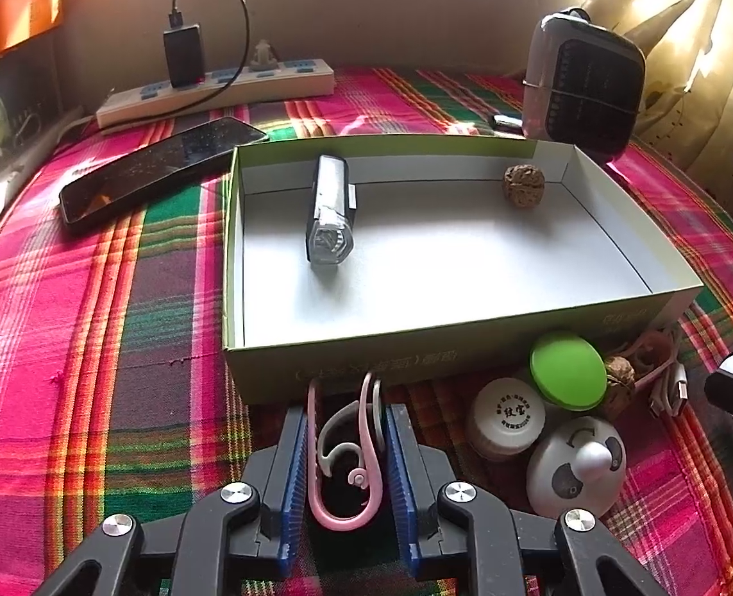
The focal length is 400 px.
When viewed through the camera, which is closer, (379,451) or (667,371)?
(379,451)

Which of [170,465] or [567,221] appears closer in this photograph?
[170,465]

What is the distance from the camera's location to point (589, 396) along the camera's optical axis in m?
0.12

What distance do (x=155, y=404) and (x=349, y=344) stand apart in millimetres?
84

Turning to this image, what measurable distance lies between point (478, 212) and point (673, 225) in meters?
0.21

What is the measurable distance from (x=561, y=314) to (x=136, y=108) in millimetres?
402

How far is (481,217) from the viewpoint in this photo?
229 mm

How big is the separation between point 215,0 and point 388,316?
49.4 cm

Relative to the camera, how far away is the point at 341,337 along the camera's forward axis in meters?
0.12

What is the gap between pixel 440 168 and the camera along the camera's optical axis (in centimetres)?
24.5

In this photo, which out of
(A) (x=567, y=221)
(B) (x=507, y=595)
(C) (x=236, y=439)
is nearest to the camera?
(B) (x=507, y=595)

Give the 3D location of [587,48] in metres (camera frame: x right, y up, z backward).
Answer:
(0.186, 0.208, -0.242)

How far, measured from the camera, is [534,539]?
64 millimetres

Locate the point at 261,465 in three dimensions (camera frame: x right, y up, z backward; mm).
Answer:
(-25, -40, -86)

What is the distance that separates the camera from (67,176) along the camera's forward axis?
259 millimetres

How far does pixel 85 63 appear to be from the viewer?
378 millimetres

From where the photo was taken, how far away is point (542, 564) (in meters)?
0.06

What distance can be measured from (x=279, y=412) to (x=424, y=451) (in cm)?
6.7

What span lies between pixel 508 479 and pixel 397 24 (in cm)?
55.4

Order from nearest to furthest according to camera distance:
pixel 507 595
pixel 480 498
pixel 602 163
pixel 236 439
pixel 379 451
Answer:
pixel 507 595 < pixel 480 498 < pixel 379 451 < pixel 236 439 < pixel 602 163

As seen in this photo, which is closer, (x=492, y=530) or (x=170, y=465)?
(x=492, y=530)

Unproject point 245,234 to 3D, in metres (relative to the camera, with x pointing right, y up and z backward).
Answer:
(-0.065, 0.035, -0.205)

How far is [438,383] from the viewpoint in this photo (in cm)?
15.4
